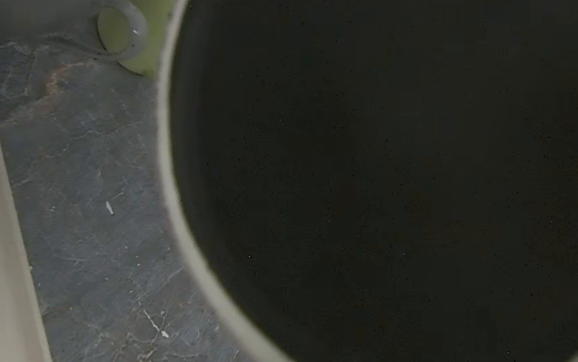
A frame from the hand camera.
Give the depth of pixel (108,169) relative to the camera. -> I'd say 36.7 cm.
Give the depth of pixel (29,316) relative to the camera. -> I'd say 28.4 cm.
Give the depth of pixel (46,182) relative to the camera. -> I'd say 32.9 cm.
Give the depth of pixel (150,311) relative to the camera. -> I'd say 35.1 cm.
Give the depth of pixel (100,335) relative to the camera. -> I'd say 31.9 cm.
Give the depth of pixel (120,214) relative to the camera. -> I'd say 36.0 cm.
